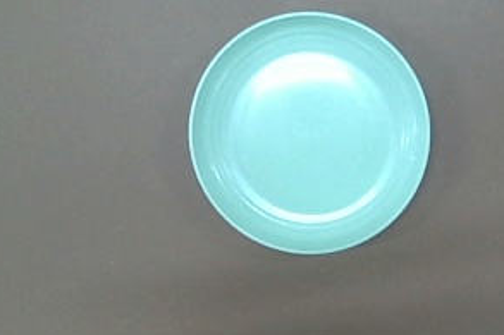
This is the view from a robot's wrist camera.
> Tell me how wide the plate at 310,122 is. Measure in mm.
Somewhere near 196 mm.
